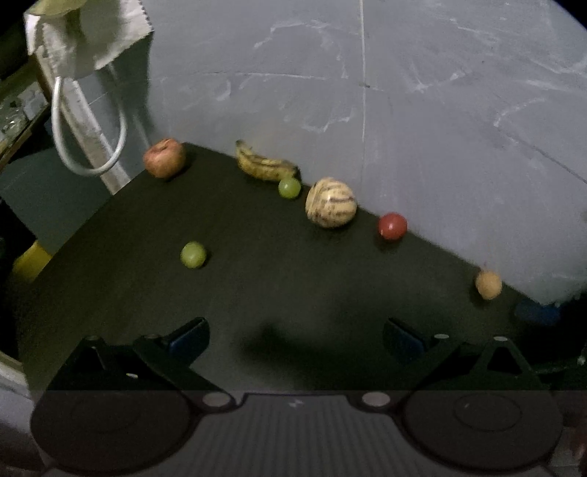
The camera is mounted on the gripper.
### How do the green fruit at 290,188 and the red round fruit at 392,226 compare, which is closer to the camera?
The red round fruit is nearer the lens.

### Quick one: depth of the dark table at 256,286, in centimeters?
About 26.2 cm.

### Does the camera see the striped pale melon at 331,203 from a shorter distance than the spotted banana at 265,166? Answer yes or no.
Yes

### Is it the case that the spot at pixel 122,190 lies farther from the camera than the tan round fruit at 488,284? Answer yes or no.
Yes

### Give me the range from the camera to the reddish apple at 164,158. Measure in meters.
0.354 m or so.

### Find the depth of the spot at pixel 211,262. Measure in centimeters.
Its depth is about 28.5 cm.

